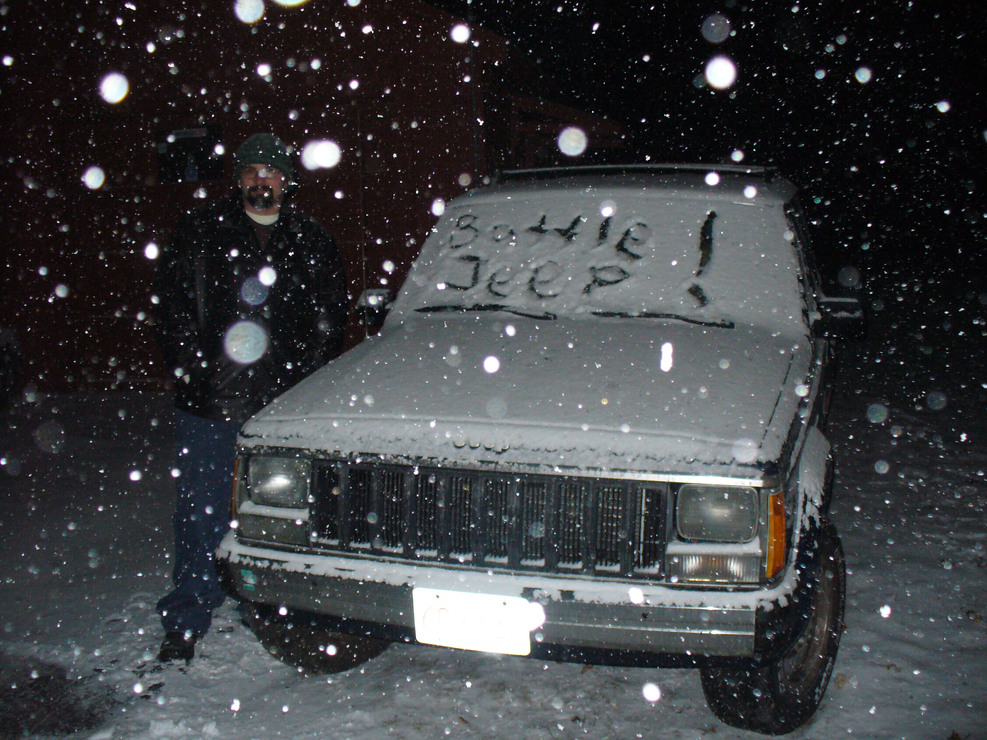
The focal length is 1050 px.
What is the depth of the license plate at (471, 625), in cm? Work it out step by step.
Endpoints: (414, 615), (529, 626)
Physical size ≈ 29.2 cm
Size in the image = sqrt((529 - 414)^2 + (626 - 615)^2) = 116 px
Depth = focal length * physical size / size in the image = 1050 * 29.2 / 116 = 264.3 cm
